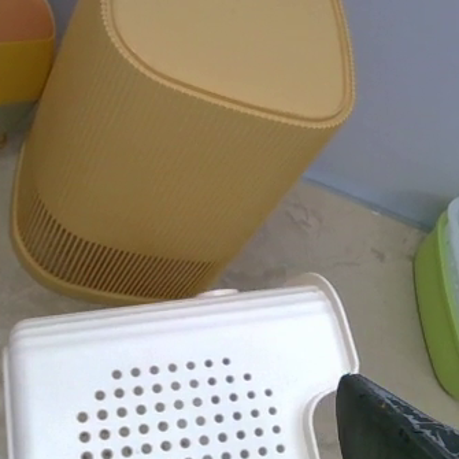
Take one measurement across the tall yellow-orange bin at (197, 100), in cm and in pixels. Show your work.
Real size ~ 21.0 cm
Opposite edges: (52, 73), (304, 169)
Apparent size = sqrt((304 - 52)**2 + (169 - 73)**2) = 270 px
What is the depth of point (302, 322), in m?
0.348
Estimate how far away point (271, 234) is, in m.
0.755
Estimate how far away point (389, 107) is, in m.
0.712
